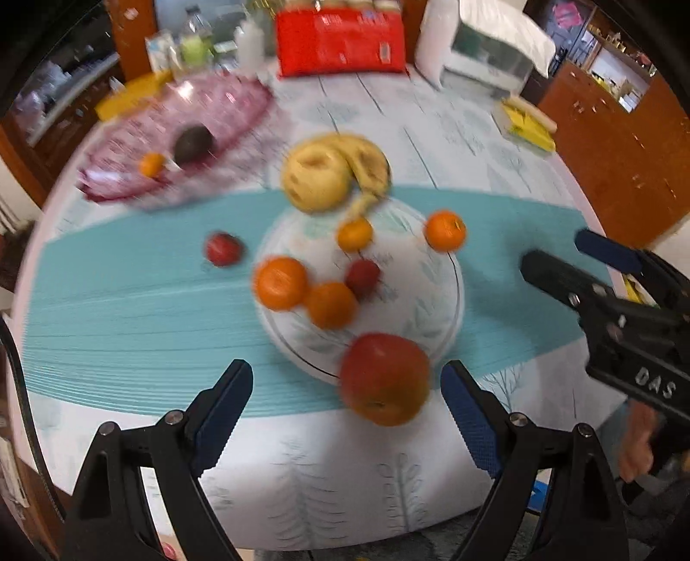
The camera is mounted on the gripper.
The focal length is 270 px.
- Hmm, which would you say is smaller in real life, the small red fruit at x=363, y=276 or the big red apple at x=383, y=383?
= small red fruit
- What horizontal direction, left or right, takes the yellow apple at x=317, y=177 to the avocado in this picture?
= left
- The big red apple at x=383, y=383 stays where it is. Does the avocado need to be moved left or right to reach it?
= right
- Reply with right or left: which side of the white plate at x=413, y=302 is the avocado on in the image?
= left
